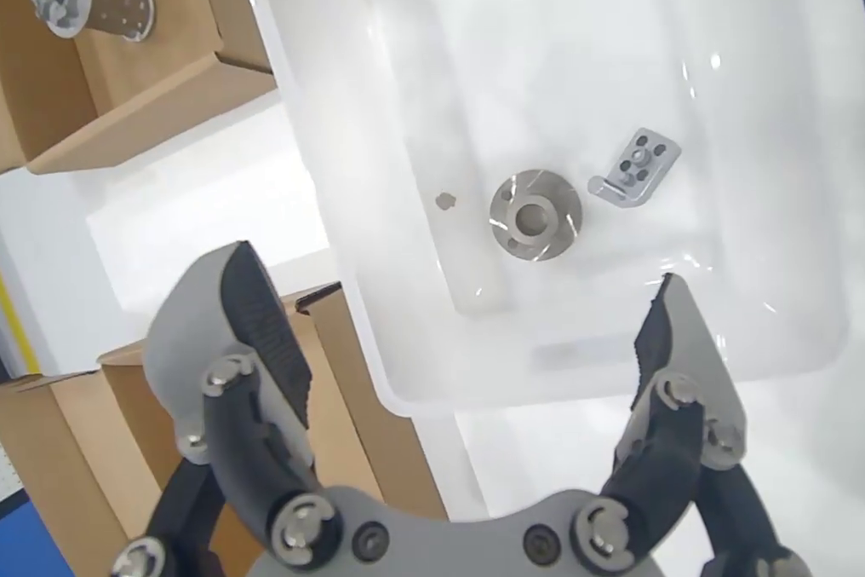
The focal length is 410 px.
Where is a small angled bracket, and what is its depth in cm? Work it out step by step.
Pixel: (636, 166)
Opposite edges: (608, 200), (668, 138)
Span in pixels = √((668 - 608)² + (200 - 138)²) = 86 px
Physical span ≈ 4.4 cm
Depth = focal length · physical span / span in pixels = 410 · 4.4 / 86 = 21.0 cm
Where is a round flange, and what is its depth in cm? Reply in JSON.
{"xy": [534, 216], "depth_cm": 24.3}
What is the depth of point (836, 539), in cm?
23.1
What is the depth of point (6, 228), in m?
1.052
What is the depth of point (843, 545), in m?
0.230
